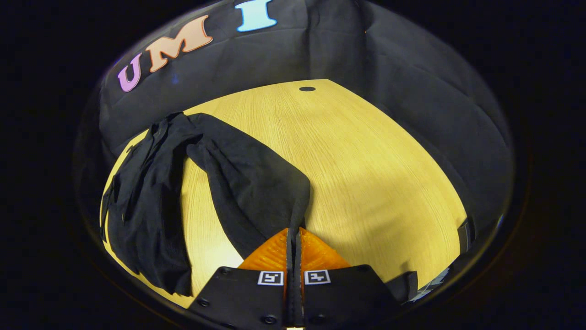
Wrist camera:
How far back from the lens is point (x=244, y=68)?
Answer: 42.4 cm.
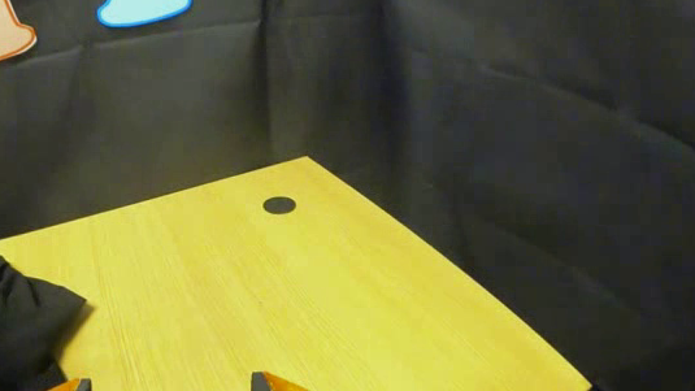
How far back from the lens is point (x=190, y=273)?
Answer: 49.5 cm.
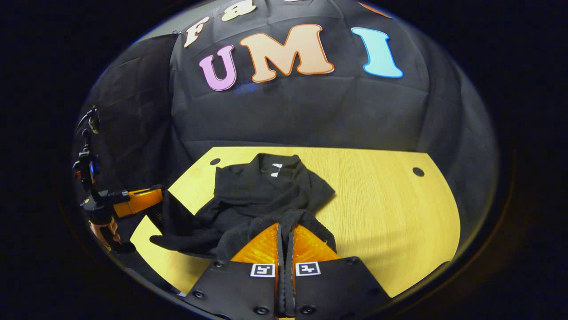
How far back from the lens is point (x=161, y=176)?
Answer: 76.8 cm.
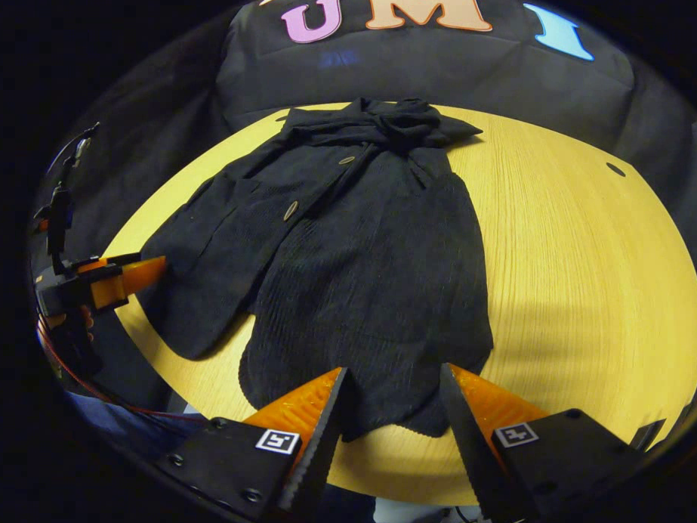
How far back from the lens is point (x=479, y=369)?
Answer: 11.8 cm.
